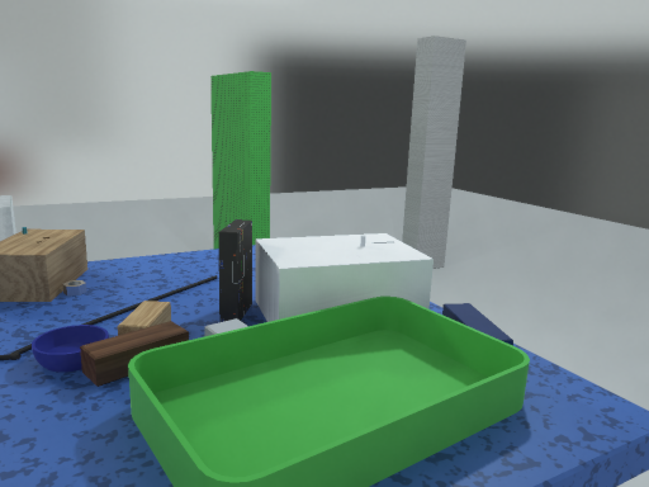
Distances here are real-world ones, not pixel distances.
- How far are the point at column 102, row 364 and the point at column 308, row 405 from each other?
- About 6 inches.
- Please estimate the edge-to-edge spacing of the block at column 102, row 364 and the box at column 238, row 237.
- About 2 inches.
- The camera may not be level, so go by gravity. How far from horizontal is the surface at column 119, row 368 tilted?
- About 90 deg.
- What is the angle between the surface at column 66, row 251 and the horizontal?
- About 89 deg.
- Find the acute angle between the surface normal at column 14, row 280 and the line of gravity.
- About 90 deg.
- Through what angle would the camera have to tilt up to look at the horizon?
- About 14 deg.
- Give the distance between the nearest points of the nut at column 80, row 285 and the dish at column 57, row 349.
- About 5 inches.
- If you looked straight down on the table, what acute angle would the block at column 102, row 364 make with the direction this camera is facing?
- About 45 deg.
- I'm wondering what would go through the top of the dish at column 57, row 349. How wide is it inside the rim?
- About 2 inches.
